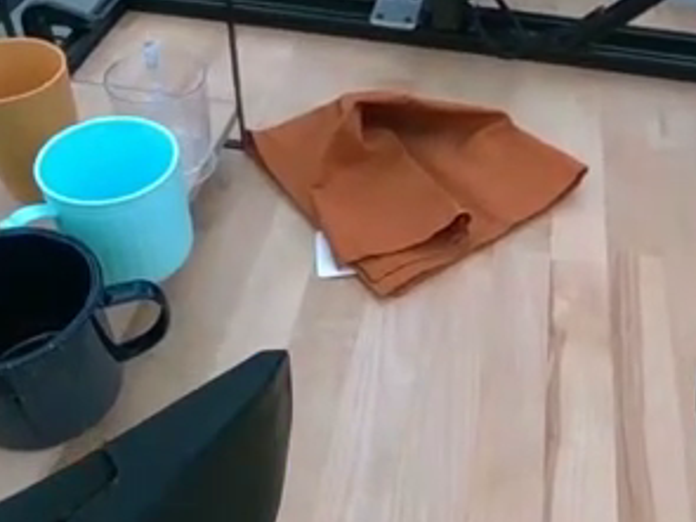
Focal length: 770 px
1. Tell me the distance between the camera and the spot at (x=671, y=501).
0.470 m
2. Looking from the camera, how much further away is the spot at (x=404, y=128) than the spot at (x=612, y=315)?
0.135 m
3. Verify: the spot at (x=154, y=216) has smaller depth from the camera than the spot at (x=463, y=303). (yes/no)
Yes
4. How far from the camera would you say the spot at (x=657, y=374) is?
0.538 m
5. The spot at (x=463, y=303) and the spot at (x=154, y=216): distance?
0.239 m
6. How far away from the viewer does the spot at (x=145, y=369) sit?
0.551 m
